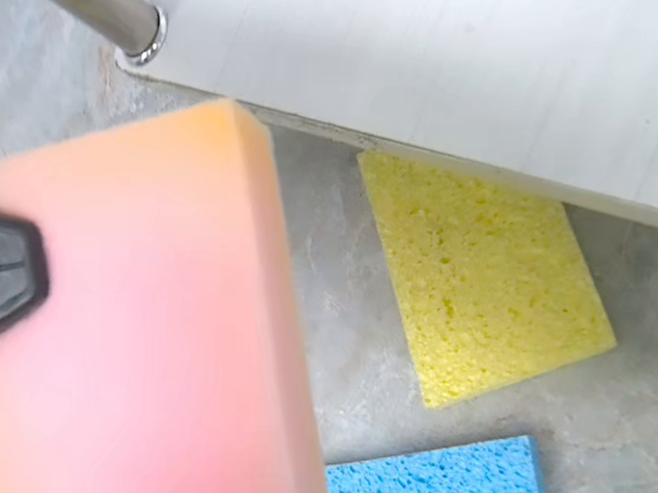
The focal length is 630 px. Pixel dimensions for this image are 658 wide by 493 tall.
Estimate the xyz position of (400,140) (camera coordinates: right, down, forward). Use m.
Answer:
(0.026, -0.036, 0.248)

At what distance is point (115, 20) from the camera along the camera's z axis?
31.3cm

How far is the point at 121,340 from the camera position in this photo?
0.122m

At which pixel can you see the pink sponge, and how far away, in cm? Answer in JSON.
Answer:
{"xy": [141, 388], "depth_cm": 12.1}

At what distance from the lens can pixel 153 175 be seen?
122 millimetres

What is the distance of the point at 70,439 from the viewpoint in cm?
12.2

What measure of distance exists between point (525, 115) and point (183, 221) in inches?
5.80

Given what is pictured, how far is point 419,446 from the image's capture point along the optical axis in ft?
0.900

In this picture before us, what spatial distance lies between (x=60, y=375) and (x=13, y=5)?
0.511m

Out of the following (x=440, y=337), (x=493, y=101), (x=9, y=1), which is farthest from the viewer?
(x=9, y=1)

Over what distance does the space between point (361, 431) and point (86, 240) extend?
0.196m

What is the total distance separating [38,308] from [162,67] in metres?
0.222

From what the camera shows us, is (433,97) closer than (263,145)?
No

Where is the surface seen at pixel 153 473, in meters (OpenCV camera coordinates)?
(-0.036, 0.043, 0.120)

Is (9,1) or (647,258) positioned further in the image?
(9,1)

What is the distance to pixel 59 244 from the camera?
0.409ft

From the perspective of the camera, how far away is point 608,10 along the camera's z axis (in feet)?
0.739

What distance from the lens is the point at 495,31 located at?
24.3 centimetres
